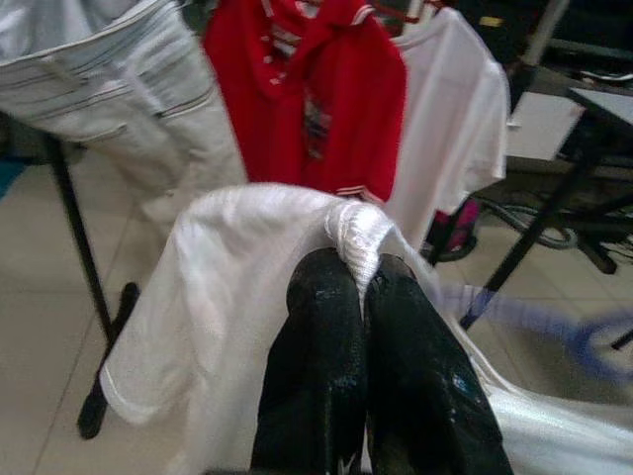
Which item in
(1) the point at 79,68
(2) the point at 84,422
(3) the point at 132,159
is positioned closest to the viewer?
(1) the point at 79,68

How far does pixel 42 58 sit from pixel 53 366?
772mm

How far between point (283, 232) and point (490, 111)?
49.3cm

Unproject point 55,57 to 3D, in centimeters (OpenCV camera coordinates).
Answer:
(-23.7, -16.1, 36.3)

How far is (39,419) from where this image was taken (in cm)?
80.8

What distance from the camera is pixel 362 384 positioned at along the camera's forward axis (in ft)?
0.201

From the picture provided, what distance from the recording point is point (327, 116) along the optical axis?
54.1 cm

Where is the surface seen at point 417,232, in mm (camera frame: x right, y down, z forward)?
(162, -6, 661)

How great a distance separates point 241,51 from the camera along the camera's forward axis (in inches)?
22.76

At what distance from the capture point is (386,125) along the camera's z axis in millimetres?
500

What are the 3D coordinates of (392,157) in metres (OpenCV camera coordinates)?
(0.093, -0.098, 0.510)

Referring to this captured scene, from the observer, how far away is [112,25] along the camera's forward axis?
14.40 inches

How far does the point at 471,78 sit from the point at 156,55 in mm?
377

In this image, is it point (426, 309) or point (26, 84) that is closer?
point (426, 309)

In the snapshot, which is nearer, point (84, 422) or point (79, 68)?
point (79, 68)

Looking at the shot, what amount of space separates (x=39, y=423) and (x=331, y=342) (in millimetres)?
996

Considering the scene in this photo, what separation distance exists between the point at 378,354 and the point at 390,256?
0.023 m

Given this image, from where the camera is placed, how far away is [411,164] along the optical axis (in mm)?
612

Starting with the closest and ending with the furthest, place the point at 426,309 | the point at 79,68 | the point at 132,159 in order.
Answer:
the point at 426,309
the point at 79,68
the point at 132,159

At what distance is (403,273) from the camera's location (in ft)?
0.258

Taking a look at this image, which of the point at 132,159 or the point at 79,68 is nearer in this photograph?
the point at 79,68

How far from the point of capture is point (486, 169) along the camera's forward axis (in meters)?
0.572
